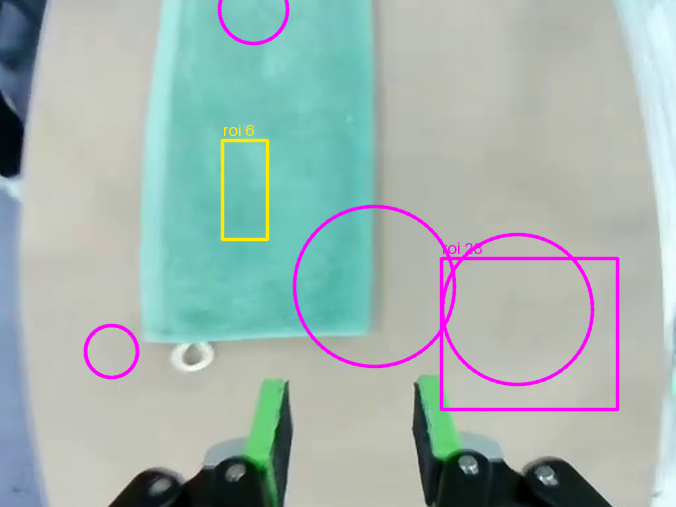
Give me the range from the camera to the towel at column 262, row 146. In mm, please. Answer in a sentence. Looking through the camera, the towel at column 262, row 146 is about 385 millimeters away.
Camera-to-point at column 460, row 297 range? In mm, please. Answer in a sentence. In camera coordinates, the point at column 460, row 297 has a depth of 391 millimeters.
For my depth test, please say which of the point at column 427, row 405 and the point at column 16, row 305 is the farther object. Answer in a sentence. Between the point at column 427, row 405 and the point at column 16, row 305, the object deeper in the scene is the point at column 16, row 305.
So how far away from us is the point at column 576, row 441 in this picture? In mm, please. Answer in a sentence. Measured from the camera, the point at column 576, row 441 is 389 millimeters away.
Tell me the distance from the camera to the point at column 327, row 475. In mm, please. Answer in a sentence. The distance between the lens and the point at column 327, row 475 is 373 millimeters.
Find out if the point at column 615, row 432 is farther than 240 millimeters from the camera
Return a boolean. True
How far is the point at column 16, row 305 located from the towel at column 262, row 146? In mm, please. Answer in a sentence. The distance separating the point at column 16, row 305 and the towel at column 262, row 146 is roughly 1205 millimeters.
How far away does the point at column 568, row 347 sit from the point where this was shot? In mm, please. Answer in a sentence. The camera is separated from the point at column 568, row 347 by 395 millimeters.
